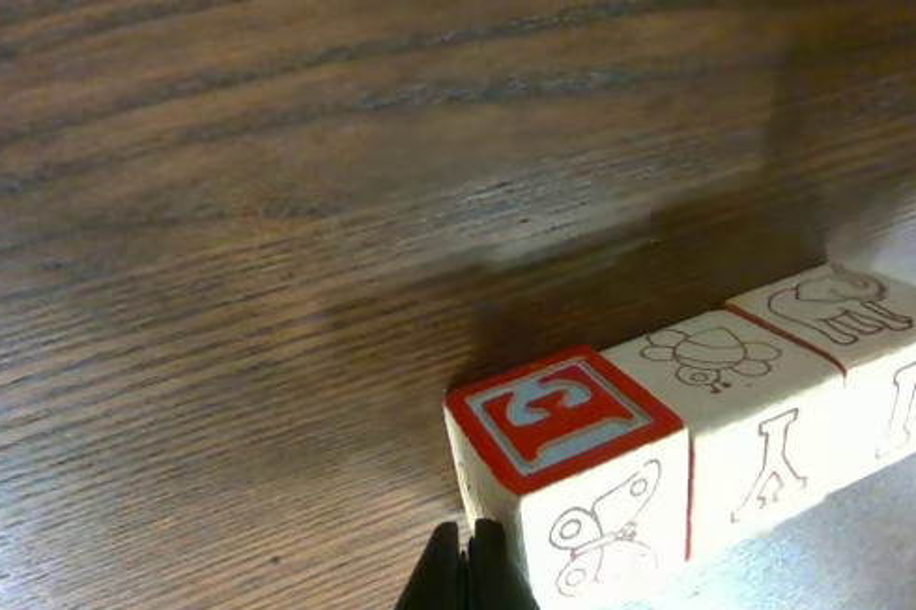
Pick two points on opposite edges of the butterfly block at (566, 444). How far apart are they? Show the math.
Physical size ≈ 4.1 cm
Edge pixels: (537, 361), (621, 597)
Apparent size = √((621 − 537)² + (597 − 361)²) = 251 px
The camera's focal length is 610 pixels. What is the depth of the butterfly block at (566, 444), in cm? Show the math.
Depth = focal length × physical size / apparent size = 610 × 4.1 / 251 = 10.0 cm
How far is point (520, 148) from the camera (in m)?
0.096
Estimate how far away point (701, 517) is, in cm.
9.8
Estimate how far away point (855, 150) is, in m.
0.124
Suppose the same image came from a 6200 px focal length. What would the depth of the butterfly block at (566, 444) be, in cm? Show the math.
Depth = focal length × physical size / apparent size = 6200 × 4.1 / 251 = 101.3 cm
